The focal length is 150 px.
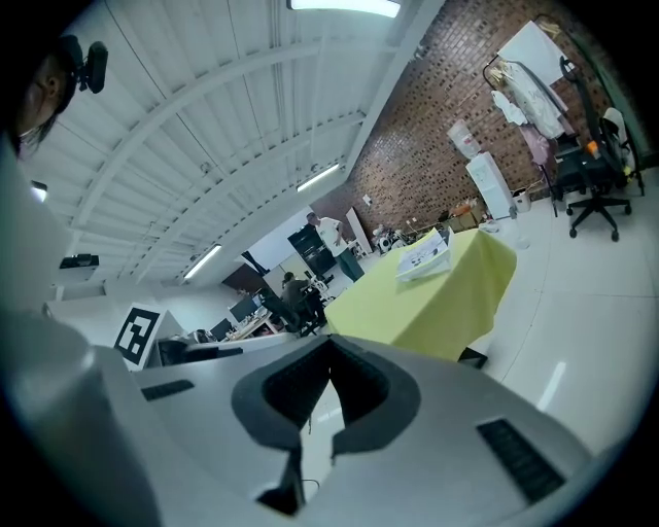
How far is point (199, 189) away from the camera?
72.38 inches

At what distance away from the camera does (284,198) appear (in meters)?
3.946

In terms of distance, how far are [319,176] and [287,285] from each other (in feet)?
8.209

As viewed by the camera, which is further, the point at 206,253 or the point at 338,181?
the point at 338,181

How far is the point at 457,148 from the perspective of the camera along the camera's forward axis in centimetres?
157.4

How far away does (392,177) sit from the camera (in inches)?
121.50

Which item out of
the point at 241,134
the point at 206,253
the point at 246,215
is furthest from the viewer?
the point at 246,215

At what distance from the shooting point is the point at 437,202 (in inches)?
98.88

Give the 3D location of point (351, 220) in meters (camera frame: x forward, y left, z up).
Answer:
(5.915, -0.875, 1.499)

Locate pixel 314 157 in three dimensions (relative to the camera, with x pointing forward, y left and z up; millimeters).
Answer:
(3224, 331, 2335)

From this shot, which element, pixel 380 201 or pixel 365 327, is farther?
pixel 380 201

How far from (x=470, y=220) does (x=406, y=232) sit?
2129 mm

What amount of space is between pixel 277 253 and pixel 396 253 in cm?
607.9

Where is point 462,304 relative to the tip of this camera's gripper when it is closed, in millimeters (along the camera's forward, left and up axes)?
(298, -438, -91)

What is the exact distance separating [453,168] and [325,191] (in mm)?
3410

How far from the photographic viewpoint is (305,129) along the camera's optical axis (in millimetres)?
2219

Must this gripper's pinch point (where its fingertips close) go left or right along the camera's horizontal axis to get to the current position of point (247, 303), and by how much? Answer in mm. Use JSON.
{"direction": "left", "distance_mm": 1706}

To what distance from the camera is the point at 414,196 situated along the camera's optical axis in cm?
290.2

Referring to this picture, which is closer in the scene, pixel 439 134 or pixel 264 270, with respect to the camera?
pixel 439 134

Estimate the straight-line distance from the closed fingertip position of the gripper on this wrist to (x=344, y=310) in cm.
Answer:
62.9

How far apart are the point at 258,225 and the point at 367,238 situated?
3.726 m

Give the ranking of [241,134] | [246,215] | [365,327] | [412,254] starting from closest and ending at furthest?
[365,327] → [412,254] → [241,134] → [246,215]

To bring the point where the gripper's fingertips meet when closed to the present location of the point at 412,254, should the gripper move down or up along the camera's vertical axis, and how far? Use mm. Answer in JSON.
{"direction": "up", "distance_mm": 71}

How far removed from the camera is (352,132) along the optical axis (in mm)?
3032

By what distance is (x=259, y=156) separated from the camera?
2.183m

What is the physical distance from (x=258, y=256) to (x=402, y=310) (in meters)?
6.617

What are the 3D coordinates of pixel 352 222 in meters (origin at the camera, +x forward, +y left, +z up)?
(5.890, -0.909, 1.412)
